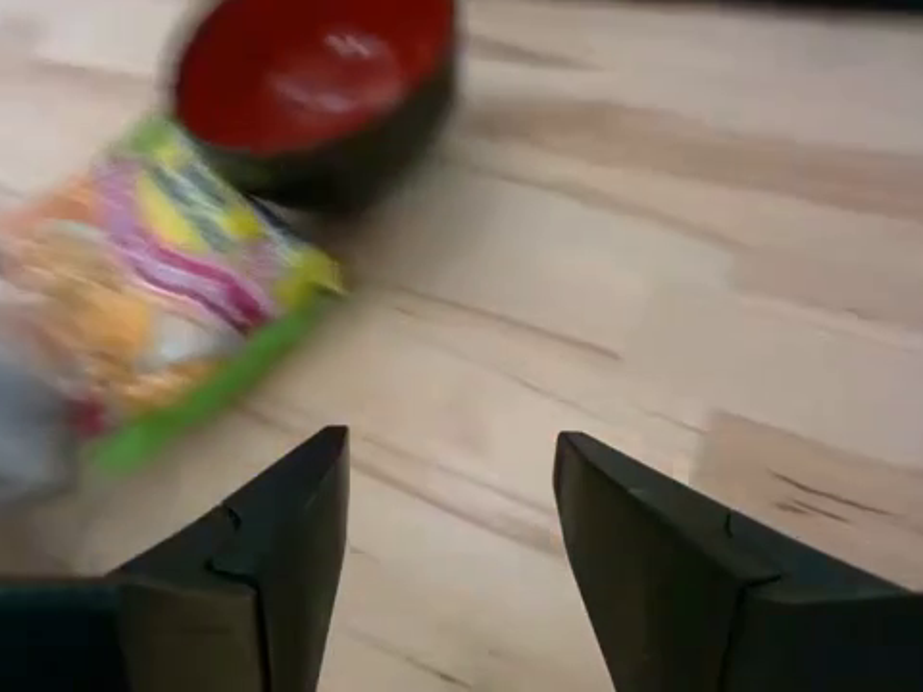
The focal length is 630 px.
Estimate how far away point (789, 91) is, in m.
0.25
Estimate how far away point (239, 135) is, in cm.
24.7
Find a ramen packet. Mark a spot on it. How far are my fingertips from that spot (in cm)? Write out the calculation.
Where the fingertips would meet: at (456, 456), depth ≈ 10.9 cm
Ramen packet: at (175, 289), depth ≈ 23.1 cm
Forward = object depth − fingertip depth = 23.1 − 10.9 = 12.2 cm
Right of the fingertips ≈ -9.2 cm
Down from the fingertips ≈ -4.1 cm
Total distance = √(forward² + right² + down²) = √(12.2² + (-9.2)² + (-4.1)²) = 15.8 cm
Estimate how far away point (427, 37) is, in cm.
23.3
